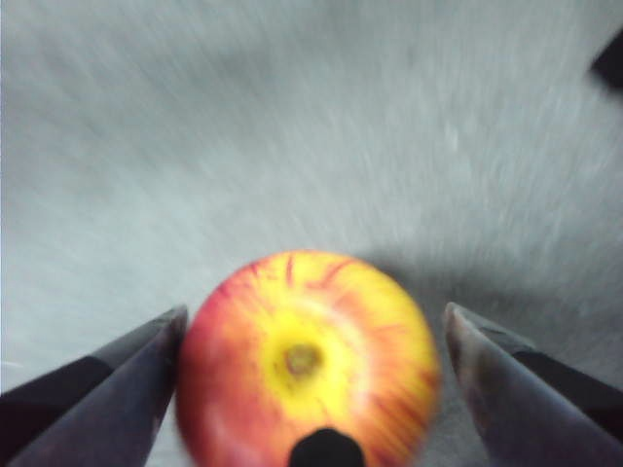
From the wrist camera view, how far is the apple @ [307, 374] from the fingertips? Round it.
0.04 meters

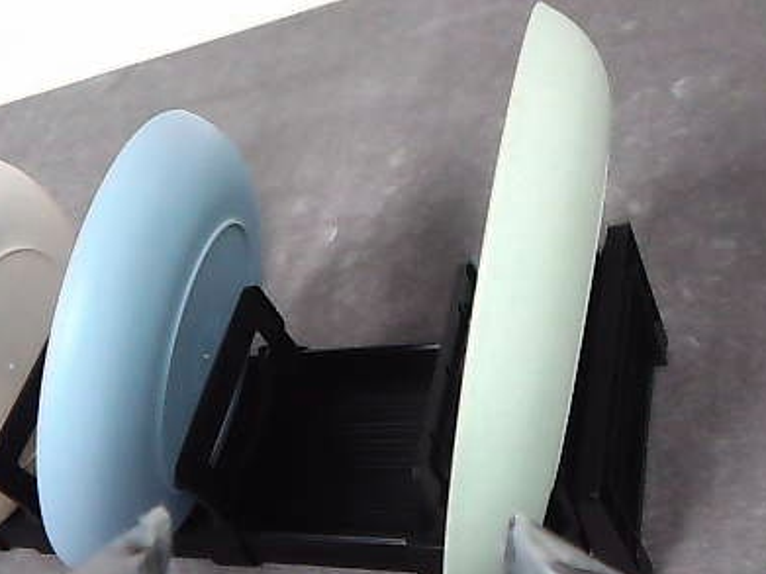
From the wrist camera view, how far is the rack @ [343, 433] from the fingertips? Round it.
0.30 meters

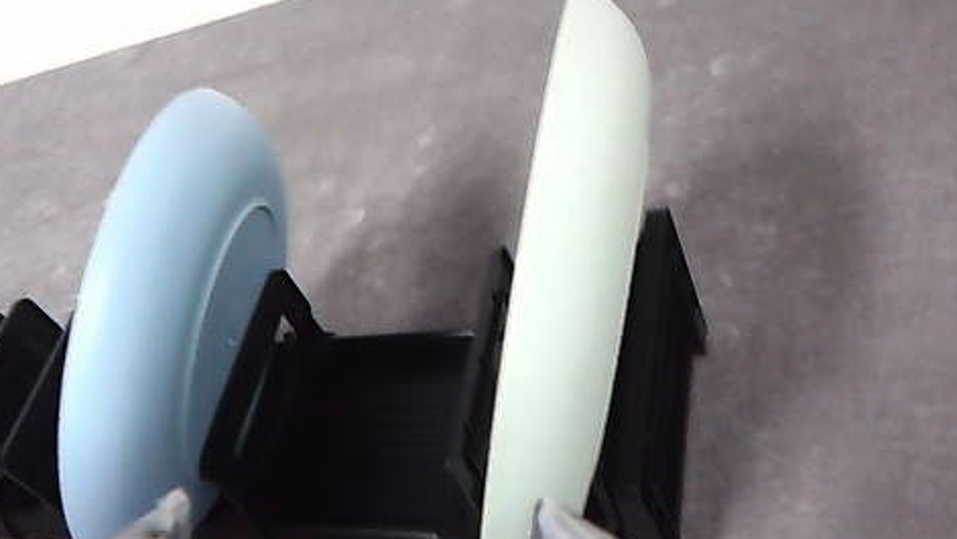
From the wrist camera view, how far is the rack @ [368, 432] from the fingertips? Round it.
0.30 meters

